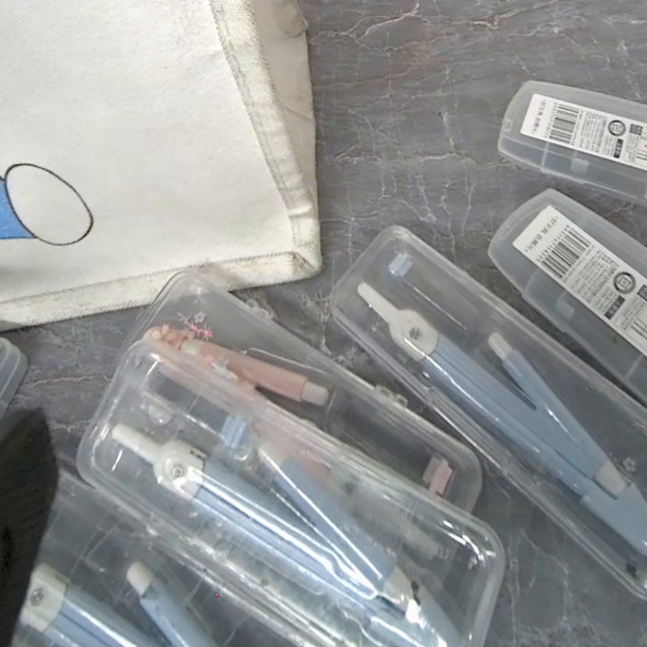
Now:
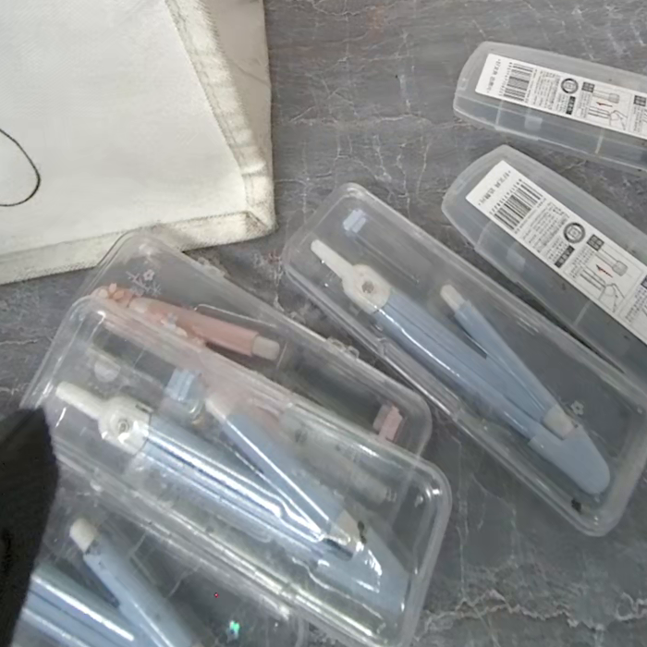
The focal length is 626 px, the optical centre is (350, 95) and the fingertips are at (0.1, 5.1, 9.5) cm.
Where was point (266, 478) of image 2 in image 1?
[318, 530]
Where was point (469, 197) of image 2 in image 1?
[516, 243]
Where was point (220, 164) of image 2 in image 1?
[269, 206]
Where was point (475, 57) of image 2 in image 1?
[519, 97]
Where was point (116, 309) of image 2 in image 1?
[169, 351]
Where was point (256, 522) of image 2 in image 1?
[310, 575]
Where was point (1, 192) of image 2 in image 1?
[55, 233]
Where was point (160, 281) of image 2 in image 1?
[210, 323]
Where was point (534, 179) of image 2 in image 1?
[582, 225]
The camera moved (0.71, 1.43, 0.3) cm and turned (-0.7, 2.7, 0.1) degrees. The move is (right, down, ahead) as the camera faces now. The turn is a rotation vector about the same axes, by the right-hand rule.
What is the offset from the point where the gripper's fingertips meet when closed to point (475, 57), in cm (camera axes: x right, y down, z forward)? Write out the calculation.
In image 1: (519, 97)
Lens distortion: small, but non-square pixels can throw off triangulation
Estimated depth ≈ 30.5 cm
Right of the camera ≈ 6.1 cm
Down from the camera ≈ -1.7 cm
Offset = (right, down, depth) - fingertips = (6.1, -1.7, 30.5) - (0.1, 5.1, 9.5) = (6.0, -6.8, 21.0) cm
Would closing now pinch that exact spot? no
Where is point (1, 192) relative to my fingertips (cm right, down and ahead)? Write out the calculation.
In image 1: (55, 233)
Lens distortion: small, but non-square pixels can throw off triangulation
Estimated depth ≈ 24.9 cm
Right of the camera ≈ -14.0 cm
Down from the camera ≈ 3.6 cm
Offset = (right, down, depth) - fingertips = (-14.0, 3.6, 24.9) - (0.1, 5.1, 9.5) = (-14.1, -1.5, 15.4) cm
Would closing now pinch that exact spot? no
